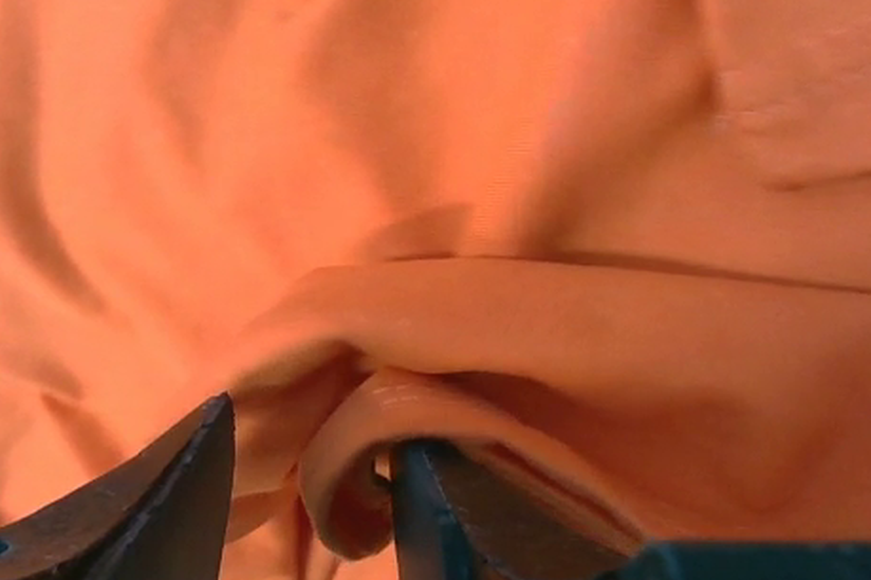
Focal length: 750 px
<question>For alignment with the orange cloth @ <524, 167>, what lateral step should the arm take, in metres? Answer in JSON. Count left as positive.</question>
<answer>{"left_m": -0.038}</answer>
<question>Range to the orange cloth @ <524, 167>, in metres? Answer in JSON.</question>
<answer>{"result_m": 0.130}</answer>
